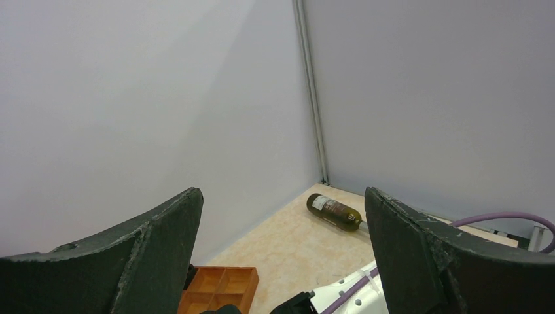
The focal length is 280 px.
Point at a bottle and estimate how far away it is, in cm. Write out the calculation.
Pixel: (332, 210)
Opposite edges: (333, 223), (342, 204)
Size in pixels = sqrt((342 - 333)^2 + (223 - 204)^2) = 21 px
True size ≈ 7.1 cm
Depth = focal length * true size / size in pixels = 280 * 7.1 / 21 = 94.7 cm
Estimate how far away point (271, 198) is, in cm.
109.7
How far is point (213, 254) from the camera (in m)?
0.941
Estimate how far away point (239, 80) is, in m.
0.913
